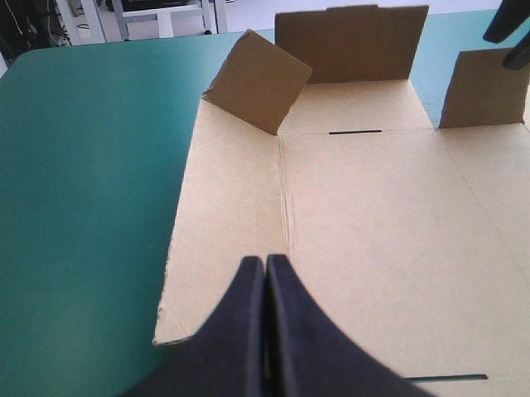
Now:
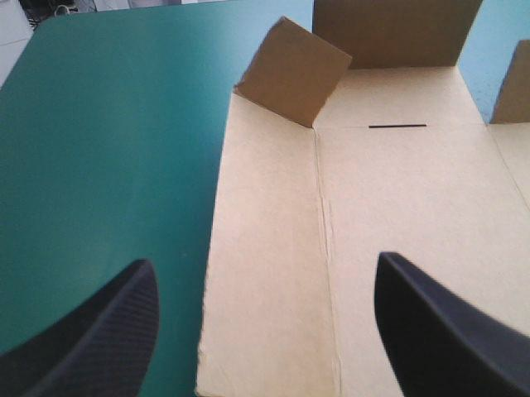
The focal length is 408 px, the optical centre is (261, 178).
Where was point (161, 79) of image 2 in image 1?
[135, 99]
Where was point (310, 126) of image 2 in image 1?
[274, 134]
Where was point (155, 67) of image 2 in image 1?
[129, 89]
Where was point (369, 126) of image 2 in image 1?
[330, 133]
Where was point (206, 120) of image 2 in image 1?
[177, 131]
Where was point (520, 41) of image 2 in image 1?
[460, 52]
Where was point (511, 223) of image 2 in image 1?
[459, 209]
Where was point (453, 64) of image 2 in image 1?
[406, 78]
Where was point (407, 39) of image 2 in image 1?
[361, 58]
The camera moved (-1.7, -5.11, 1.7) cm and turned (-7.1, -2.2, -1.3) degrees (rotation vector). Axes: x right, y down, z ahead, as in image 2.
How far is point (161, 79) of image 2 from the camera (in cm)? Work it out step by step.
Same point in image 1: (135, 99)
Lens distortion: small
Without the rotation = (135, 99) rotated by (7.1, 2.2, 1.3) degrees = (151, 43)
Parallax in y = 43 - 79 = -36 px
Pixels from centre = 43 - 178 = -135 px
Depth = (focal length * move down - pixels from centre * move ahead) / parallax = (408 * (-5.11) - (-135) * 1.7) / (-36) = (-2084.88 - (-229.5)) / (-36) = -1855.38 / (-36) = 51.5 cm
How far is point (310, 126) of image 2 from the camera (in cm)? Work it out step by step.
Same point in image 1: (274, 134)
Lens distortion: small
Without the rotation = (274, 134) rotated by (7.1, 2.2, 1.3) degrees = (292, 82)
Parallax in y = 82 - 126 = -44 px
Pixels from centre = 82 - 178 = -96 px
Depth = (focal length * move down - pixels from centre * move ahead) / parallax = (408 * (-5.11) - (-96) * 1.7) / (-44) = (-2084.88 - (-163.2)) / (-44) = -1921.68 / (-44) = 43.7 cm
